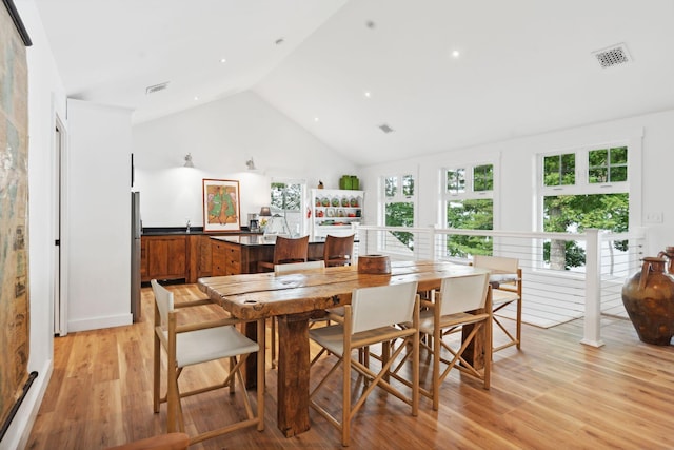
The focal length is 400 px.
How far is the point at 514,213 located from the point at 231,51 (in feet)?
14.0

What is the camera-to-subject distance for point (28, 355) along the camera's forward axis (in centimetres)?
199

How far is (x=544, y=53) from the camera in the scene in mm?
4125

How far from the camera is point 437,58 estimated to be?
475cm

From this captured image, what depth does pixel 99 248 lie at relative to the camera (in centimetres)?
382

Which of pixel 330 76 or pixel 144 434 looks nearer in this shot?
pixel 144 434

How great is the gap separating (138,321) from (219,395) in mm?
2086

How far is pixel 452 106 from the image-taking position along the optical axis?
5559 mm

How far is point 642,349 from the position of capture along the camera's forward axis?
3.34 metres

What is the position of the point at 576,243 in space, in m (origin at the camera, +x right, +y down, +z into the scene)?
(3.16, 0.25, 5.25)

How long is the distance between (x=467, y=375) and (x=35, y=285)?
8.82 feet

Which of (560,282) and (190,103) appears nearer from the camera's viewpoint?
(560,282)

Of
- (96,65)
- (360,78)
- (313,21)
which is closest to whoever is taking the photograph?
(96,65)

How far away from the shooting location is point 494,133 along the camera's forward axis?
5.76 meters

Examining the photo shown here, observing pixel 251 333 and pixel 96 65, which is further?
pixel 96 65

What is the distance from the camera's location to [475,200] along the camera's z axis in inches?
253

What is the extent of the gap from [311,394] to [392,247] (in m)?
6.13

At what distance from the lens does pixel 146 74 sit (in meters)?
3.63

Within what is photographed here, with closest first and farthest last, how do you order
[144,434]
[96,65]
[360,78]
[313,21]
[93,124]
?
[144,434], [96,65], [93,124], [313,21], [360,78]

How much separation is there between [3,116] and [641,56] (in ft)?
16.0

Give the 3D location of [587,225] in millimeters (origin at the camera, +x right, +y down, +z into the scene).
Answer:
(3172, 0, 5043)

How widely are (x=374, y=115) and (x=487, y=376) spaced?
16.2 ft

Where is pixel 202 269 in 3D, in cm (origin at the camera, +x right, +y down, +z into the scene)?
(-217, 72, 644)
